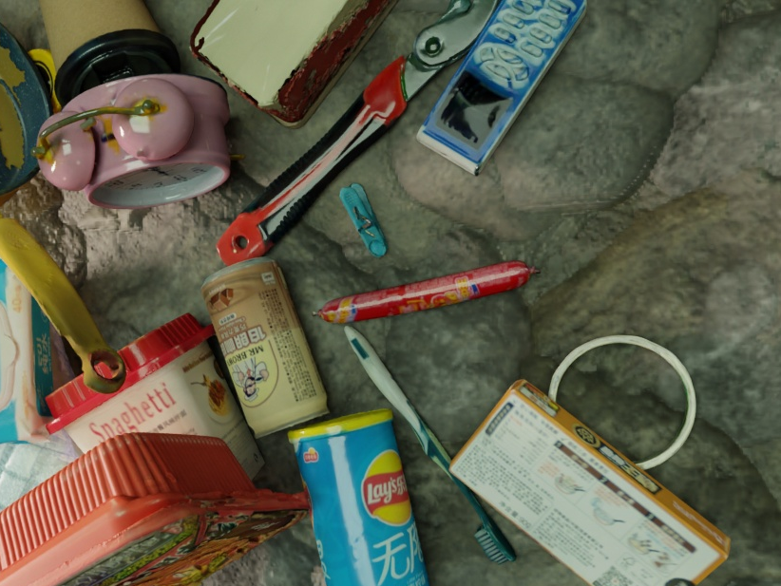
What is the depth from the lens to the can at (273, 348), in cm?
60.5
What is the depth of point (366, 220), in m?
0.590
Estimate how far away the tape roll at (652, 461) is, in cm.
54.5
